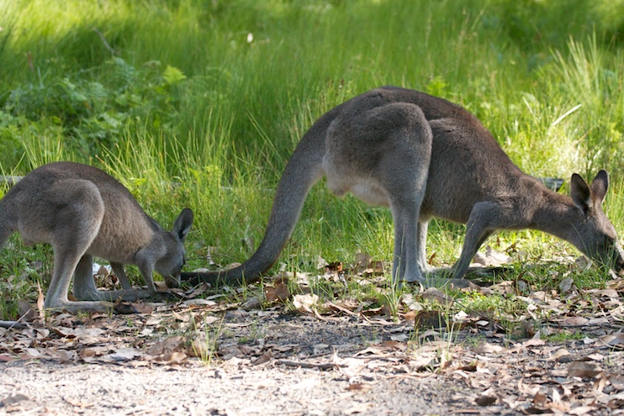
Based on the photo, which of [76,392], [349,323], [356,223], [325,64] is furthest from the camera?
[325,64]

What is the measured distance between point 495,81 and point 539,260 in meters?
5.49

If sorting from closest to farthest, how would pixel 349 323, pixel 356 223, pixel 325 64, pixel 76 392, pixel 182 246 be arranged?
pixel 76 392 < pixel 349 323 < pixel 182 246 < pixel 356 223 < pixel 325 64

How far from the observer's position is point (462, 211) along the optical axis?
11.9m

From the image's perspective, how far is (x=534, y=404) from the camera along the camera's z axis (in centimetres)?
696

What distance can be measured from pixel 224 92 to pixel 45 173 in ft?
22.6

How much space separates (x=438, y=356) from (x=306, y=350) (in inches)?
37.4

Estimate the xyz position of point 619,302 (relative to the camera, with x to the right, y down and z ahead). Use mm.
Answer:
(1827, 565, 10637)

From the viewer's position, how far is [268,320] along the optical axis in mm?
10257

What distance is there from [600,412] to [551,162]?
9.05m

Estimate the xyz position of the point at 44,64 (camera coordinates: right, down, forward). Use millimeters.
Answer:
(-2999, -1610, 19940)

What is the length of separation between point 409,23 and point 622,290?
37.3ft

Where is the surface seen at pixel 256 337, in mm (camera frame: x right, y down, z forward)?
(-292, 687, 9460)

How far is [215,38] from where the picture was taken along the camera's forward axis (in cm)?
2084

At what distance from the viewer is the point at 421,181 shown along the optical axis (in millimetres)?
11401

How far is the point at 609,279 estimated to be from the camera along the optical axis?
464 inches

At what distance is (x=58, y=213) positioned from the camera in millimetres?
10200

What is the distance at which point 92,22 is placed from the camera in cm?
2169

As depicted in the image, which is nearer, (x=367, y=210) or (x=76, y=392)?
(x=76, y=392)

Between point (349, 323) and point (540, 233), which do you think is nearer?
point (349, 323)

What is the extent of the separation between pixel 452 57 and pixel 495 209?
795cm

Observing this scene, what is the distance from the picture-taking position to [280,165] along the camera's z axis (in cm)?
1588

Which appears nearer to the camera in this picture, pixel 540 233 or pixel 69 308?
pixel 69 308
